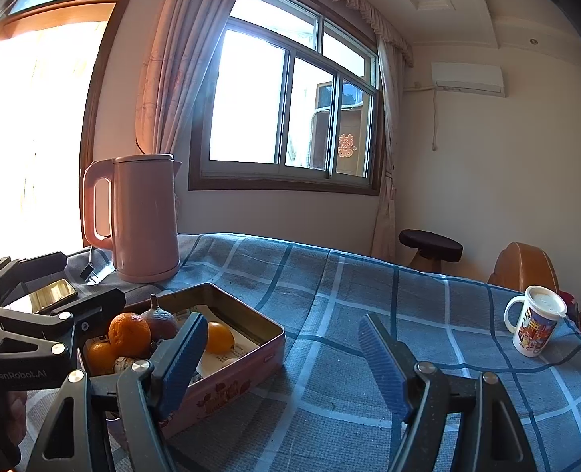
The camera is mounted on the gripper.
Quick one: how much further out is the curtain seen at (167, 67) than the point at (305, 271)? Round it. 0.3 meters.
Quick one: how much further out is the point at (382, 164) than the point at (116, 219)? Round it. 1.9 meters.
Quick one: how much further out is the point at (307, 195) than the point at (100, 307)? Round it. 1.6 meters.
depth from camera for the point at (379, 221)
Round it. 2.3 meters.
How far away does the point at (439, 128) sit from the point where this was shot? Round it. 2.0 meters.
